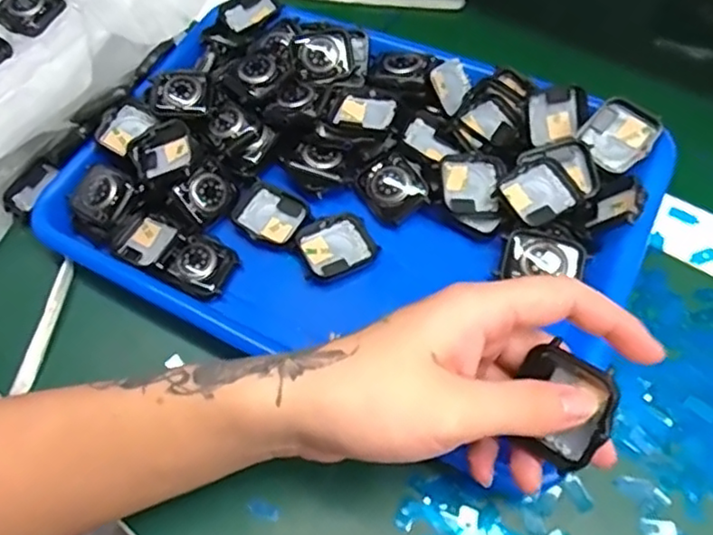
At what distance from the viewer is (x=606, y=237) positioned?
1.220 feet

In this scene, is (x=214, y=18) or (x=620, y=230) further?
(x=214, y=18)

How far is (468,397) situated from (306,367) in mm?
62

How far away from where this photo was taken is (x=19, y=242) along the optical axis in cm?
39.9

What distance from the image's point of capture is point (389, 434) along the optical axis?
250 millimetres

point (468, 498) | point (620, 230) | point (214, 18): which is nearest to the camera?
point (468, 498)

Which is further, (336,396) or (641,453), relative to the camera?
(641,453)

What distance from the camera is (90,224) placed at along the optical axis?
1.243 feet

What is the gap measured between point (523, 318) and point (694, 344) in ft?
0.497

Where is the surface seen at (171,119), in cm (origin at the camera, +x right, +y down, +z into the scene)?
(-12.1, -9.7, 39.7)

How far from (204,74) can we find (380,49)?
0.401 ft

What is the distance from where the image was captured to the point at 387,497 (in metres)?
0.328

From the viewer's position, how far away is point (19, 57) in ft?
1.221

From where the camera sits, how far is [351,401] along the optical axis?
25.0 cm

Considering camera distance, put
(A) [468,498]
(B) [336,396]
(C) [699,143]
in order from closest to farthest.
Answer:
(B) [336,396] → (A) [468,498] → (C) [699,143]

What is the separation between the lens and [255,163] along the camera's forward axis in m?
0.410

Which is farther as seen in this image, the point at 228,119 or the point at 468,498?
the point at 228,119

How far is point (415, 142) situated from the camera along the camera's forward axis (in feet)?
1.343

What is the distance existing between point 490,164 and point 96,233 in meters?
0.250

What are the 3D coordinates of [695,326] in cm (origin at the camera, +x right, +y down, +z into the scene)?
(17.9, 3.0, 37.5)

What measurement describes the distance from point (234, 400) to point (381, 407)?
2.31 inches

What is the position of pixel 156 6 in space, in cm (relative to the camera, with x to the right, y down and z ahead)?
(-14.8, -19.3, 43.9)

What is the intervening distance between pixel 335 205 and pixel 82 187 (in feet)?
0.534
